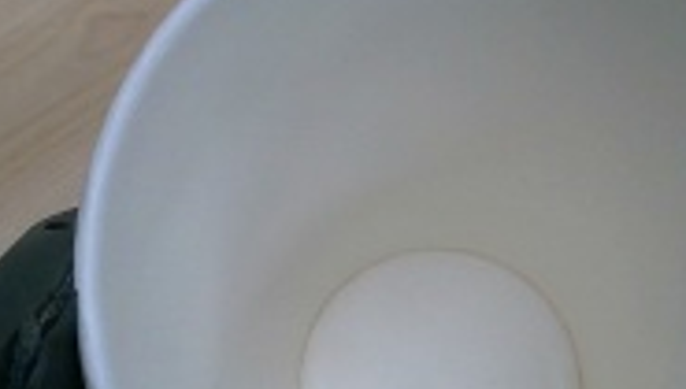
Which is more close to camera, the surface at 50,146 or the surface at 509,353?
Answer: The surface at 509,353
Which is more close to camera, the surface at 624,61 or the cup at 457,353?
Answer: The surface at 624,61
Which is more close to camera, the surface at 76,42 or the surface at 680,153?
Answer: The surface at 680,153
the depth at the surface at 1,61?
Answer: Approximately 20.5 cm
I'd like the distance from the camera to the surface at 64,9.
Answer: Approximately 21.5 cm
